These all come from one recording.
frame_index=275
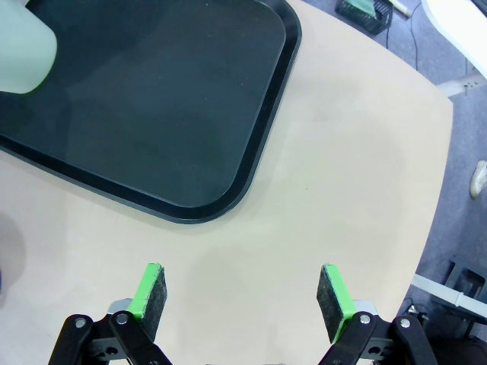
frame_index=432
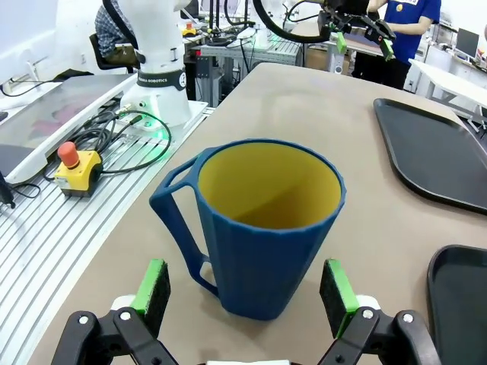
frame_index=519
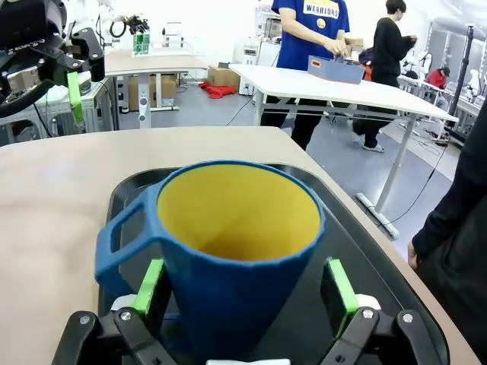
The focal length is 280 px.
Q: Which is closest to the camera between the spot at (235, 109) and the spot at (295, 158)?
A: The spot at (295, 158) is nearer the lens.
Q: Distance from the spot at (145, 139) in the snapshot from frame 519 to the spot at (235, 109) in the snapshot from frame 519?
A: The distance is about 2997mm.
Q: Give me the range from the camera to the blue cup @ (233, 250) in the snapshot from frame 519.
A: I'd say 135mm.
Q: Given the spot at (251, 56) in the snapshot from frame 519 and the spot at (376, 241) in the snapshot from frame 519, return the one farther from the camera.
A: I'd go with the spot at (251, 56) in the snapshot from frame 519.
